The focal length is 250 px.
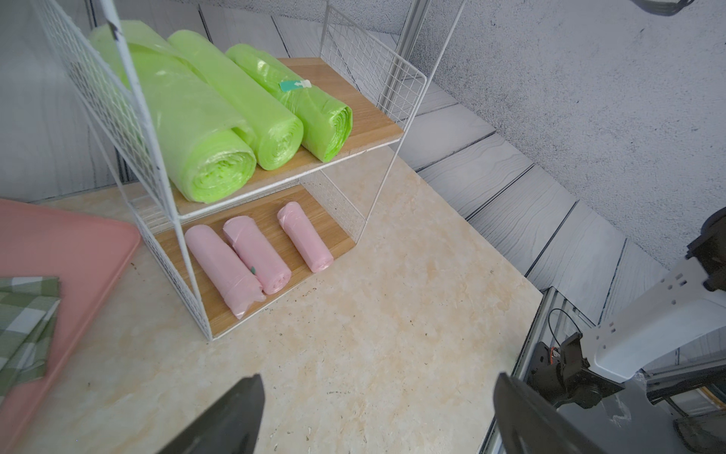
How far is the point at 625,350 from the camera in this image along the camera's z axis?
362 millimetres

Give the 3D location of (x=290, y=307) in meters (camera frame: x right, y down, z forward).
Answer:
(-0.135, 0.103, 0.418)

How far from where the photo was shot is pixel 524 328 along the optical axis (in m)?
0.593

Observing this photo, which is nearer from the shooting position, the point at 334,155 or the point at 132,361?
the point at 334,155

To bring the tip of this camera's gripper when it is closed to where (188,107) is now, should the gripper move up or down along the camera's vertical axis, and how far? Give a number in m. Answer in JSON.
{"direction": "up", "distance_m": 0.133}

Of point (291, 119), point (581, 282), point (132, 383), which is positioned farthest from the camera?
point (581, 282)

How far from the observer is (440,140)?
0.749 metres

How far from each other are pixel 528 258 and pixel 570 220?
143mm

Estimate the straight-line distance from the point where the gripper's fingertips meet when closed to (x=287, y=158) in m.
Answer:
0.203

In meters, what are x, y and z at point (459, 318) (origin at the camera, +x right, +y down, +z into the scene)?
(0.183, 0.153, 0.536)

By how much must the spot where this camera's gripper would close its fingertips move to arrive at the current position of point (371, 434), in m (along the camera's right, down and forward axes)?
(-0.002, 0.204, 0.262)

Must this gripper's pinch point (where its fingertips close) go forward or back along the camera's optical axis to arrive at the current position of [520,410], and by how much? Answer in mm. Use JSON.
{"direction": "back", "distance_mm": 19}

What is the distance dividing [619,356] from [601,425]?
0.252 m

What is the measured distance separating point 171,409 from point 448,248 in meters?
0.580

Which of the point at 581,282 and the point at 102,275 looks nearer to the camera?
the point at 102,275

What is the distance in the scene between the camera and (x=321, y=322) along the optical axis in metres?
0.422

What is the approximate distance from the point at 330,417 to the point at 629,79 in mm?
762

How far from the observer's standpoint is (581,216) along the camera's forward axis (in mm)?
633

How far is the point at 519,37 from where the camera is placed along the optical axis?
56.5 centimetres

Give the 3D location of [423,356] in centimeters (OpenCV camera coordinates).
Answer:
(9.2, 19.4, 45.7)

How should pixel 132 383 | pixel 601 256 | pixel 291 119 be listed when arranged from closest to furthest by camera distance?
pixel 291 119 → pixel 132 383 → pixel 601 256

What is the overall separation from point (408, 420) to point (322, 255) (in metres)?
0.274

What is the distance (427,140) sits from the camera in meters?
0.771

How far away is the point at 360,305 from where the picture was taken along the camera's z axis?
466mm

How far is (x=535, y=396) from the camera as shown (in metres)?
0.080

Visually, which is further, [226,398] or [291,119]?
[291,119]

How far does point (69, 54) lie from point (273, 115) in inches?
5.67
